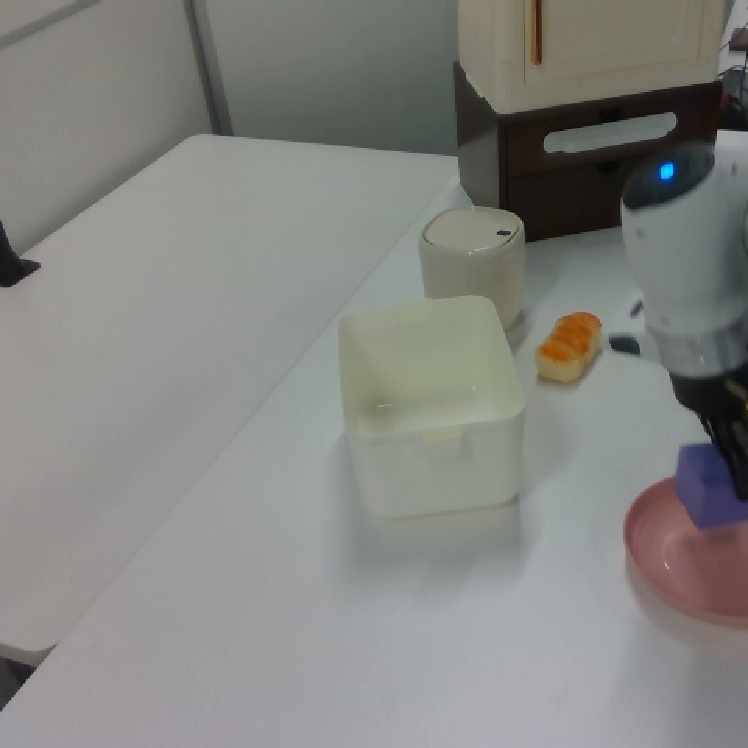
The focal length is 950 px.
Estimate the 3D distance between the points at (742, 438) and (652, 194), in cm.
25.2
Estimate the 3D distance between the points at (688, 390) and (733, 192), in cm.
18.6
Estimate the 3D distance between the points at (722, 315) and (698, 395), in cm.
9.3
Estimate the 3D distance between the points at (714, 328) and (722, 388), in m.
0.071
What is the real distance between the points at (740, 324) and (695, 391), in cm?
7.9
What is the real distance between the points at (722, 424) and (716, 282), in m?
0.164
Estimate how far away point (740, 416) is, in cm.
82.1
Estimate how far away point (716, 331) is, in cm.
74.8
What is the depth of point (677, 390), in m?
0.832
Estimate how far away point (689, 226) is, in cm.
68.7
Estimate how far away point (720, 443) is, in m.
0.855
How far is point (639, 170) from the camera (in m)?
0.715
